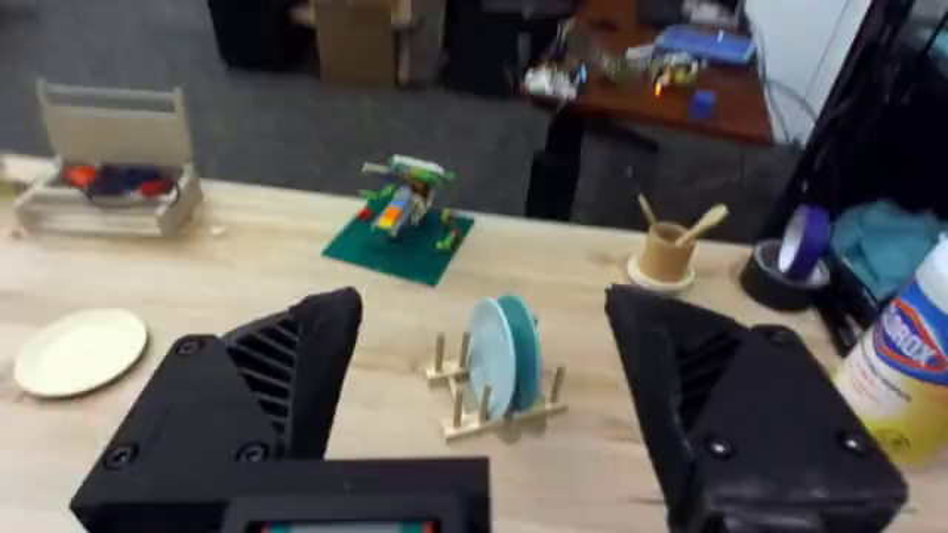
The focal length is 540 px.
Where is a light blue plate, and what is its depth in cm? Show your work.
Position in the image: (492, 363)
Edge pixels: (486, 299), (497, 417)
Apparent size = sqrt((497 - 486)^2 + (417 - 299)^2) = 119 px
Real size ≈ 10.9 cm
Distance from the camera = focal length * real size / apparent size = 540 * 10.9 / 119 = 49.5 cm
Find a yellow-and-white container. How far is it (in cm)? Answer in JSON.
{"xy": [890, 378], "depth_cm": 47.9}
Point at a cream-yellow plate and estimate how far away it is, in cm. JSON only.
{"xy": [86, 347], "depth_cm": 56.4}
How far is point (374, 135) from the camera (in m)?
2.826
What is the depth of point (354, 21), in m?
3.074
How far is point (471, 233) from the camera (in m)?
0.771
